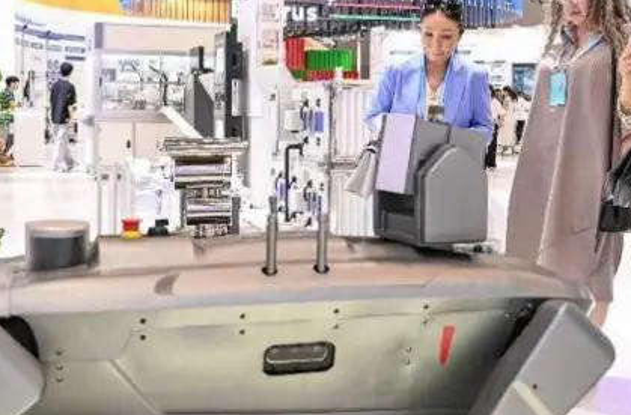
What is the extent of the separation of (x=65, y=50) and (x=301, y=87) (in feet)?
60.2

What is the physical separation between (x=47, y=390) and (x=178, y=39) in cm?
781

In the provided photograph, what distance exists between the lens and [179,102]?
8.42 metres

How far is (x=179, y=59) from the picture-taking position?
922 cm

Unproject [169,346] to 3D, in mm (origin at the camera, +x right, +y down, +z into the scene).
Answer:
(-168, 162, 1341)

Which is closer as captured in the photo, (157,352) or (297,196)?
(157,352)

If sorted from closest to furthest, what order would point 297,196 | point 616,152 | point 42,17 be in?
point 616,152 < point 297,196 < point 42,17

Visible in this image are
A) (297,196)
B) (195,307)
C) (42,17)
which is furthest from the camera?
(42,17)

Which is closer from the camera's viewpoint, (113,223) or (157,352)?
(157,352)

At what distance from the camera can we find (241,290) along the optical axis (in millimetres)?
1341

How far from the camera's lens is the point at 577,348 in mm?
1409

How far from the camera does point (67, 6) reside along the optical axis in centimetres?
2238

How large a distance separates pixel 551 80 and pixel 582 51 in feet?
0.40

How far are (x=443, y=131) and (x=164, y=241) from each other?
0.42 m

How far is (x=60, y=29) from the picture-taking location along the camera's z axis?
2420cm

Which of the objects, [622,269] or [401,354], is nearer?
[401,354]

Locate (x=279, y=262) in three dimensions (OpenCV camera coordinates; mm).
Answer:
(-45, 71, 1468)

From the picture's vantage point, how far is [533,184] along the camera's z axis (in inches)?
132

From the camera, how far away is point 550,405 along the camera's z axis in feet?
4.60

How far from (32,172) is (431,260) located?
16251 mm

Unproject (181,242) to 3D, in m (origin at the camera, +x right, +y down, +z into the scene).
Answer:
(-0.18, 0.05, 1.58)

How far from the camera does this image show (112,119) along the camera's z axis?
302 inches

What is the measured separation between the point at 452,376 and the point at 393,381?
8 centimetres
